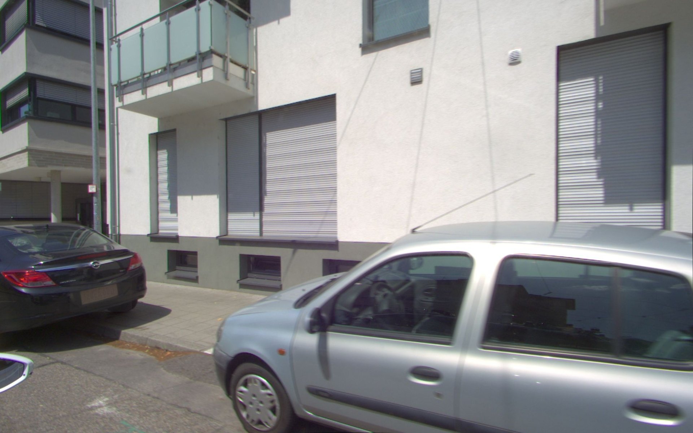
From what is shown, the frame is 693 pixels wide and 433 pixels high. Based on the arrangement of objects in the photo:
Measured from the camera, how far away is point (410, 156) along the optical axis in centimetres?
530

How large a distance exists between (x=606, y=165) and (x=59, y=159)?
1616 cm

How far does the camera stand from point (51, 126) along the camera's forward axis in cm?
1274

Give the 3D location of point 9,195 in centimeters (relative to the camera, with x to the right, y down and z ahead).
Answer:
(-1568, -122, 1647)

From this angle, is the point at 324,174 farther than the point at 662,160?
Yes

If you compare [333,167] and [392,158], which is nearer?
[392,158]

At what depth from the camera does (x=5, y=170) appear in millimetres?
13979

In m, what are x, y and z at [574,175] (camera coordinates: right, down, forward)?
(2.86, -0.57, 4.45)

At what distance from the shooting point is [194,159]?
7772 millimetres

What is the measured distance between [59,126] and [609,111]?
16283 millimetres

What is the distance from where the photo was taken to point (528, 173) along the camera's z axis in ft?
14.8

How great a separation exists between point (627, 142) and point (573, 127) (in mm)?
591

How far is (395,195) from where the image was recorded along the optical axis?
5441 mm

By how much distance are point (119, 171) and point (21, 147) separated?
7.03m

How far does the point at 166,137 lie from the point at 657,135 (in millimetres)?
9142

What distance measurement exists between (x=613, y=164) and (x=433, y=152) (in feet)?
7.04

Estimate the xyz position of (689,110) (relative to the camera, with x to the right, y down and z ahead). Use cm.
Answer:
(362, -114, 374)

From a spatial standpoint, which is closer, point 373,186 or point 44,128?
point 373,186

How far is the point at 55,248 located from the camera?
16.0 feet

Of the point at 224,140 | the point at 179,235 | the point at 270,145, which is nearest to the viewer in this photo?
the point at 270,145

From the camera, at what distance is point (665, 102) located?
3972 millimetres

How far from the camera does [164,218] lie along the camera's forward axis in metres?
8.66

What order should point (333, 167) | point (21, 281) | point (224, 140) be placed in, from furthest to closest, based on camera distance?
1. point (224, 140)
2. point (333, 167)
3. point (21, 281)
